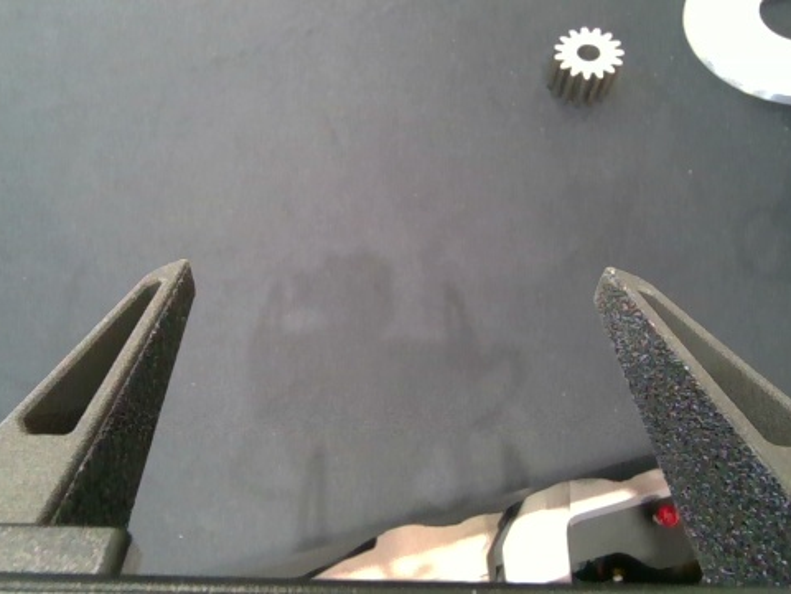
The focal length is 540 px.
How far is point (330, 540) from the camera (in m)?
0.279
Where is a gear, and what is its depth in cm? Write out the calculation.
Position in the image: (587, 56)
Edge pixels: (552, 59), (618, 71)
Apparent span = sqrt((618 - 552)**2 + (71 - 59)**2) = 67 px
Real span ~ 4.1 cm
Depth = focal length * real span / apparent span = 540 * 4.1 / 67 = 33.0 cm
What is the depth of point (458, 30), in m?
0.389
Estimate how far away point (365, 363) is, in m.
0.310
